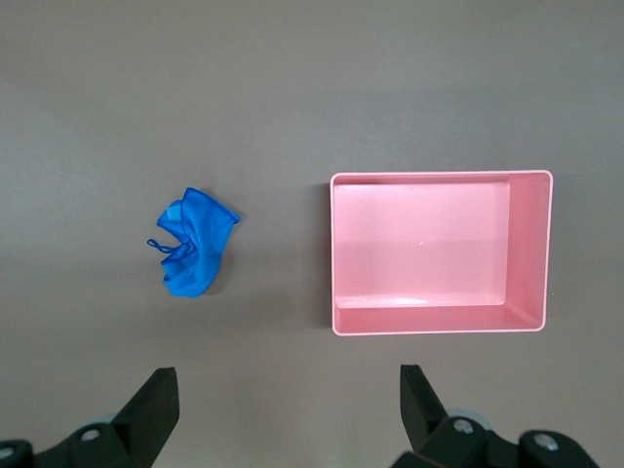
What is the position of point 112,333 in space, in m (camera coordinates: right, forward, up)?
(-0.361, 0.670, -0.176)

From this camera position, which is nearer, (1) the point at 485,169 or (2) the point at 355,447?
(1) the point at 485,169

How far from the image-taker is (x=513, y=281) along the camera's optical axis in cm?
63.5

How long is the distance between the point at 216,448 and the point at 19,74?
73.0 cm

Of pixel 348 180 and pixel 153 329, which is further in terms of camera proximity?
pixel 153 329

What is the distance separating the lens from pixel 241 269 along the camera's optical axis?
2.154 ft

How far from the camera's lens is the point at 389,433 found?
2.259ft

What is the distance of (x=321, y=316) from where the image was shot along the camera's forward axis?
26.08 inches

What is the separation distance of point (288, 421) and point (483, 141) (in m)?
0.60

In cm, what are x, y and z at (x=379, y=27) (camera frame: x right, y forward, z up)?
(10.5, 60.4, 33.5)

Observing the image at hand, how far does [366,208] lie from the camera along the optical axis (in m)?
0.64

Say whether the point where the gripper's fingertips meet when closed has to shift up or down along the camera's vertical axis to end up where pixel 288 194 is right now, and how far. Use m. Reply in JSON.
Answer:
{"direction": "up", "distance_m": 0.129}

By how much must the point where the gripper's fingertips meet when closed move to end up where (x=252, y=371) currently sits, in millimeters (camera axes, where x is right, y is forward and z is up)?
(-101, 513, -186)

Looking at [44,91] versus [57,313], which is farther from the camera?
[57,313]

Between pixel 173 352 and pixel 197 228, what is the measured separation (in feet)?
0.79

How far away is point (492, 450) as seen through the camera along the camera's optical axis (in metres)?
0.10

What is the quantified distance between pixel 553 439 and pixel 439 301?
1.924 ft

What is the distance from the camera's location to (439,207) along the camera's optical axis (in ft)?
2.09

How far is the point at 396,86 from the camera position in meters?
0.61

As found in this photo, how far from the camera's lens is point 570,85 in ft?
2.01

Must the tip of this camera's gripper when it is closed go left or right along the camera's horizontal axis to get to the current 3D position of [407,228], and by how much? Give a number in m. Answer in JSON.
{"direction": "right", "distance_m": 0.168}

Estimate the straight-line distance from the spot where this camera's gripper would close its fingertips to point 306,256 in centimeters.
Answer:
48.7

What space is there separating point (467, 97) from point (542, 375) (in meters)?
0.51

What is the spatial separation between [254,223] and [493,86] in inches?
17.98

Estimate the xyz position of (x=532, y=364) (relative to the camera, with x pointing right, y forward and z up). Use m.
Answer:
(0.392, 0.672, -0.231)
